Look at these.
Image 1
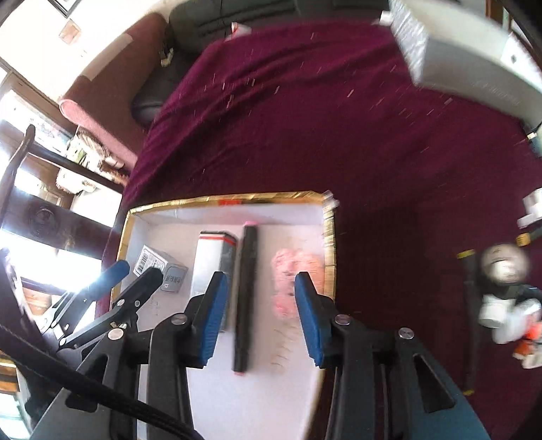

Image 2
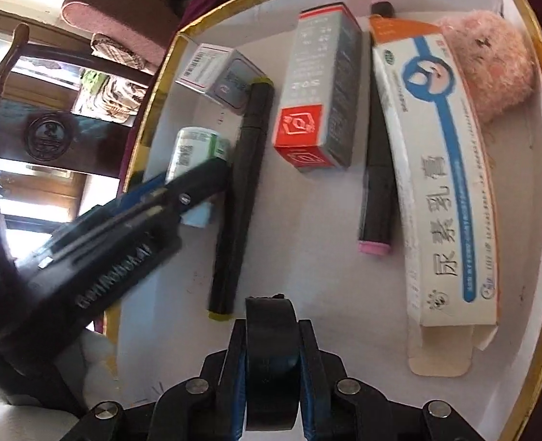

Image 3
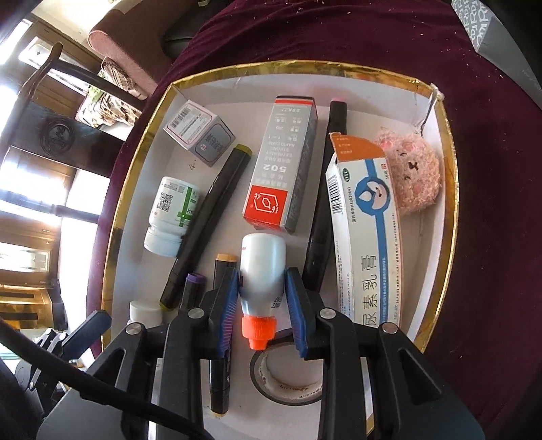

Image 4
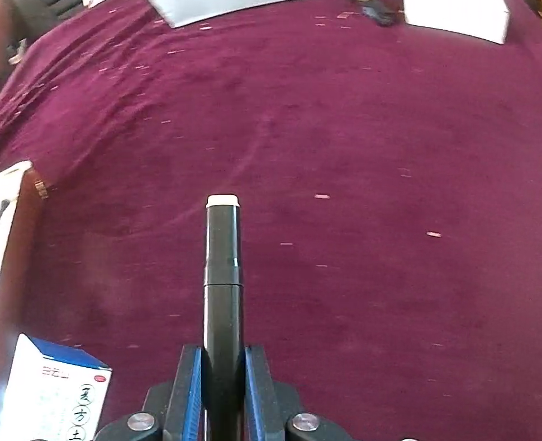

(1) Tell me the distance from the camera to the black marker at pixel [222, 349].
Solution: Roughly 10.7 cm.
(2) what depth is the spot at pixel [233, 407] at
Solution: Roughly 10.0 cm.
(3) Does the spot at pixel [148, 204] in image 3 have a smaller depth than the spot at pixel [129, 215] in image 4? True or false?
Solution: True.
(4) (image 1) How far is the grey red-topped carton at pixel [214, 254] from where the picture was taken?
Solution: Roughly 19.3 cm.
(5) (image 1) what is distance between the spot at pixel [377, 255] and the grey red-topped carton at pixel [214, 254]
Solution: Roughly 14.9 cm.
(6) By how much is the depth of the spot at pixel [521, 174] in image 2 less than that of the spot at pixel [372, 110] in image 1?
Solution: 13.6 cm.
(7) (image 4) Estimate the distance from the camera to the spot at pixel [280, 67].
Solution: Roughly 28.5 cm.
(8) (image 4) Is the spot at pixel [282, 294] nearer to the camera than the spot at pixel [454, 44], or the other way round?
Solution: The spot at pixel [282, 294].
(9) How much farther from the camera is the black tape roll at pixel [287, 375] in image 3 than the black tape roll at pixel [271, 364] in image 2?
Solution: 2.2 cm.
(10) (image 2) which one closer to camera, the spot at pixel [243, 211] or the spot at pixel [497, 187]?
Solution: The spot at pixel [497, 187].
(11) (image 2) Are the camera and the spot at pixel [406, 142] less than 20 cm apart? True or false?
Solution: True.
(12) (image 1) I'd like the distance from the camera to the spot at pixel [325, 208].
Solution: Roughly 16.7 cm.
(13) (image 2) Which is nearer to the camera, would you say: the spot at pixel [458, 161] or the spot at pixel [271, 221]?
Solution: The spot at pixel [458, 161].
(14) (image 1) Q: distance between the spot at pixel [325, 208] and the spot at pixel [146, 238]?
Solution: Roughly 22.6 cm.
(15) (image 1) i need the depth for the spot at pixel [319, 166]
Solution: Roughly 22.5 cm.
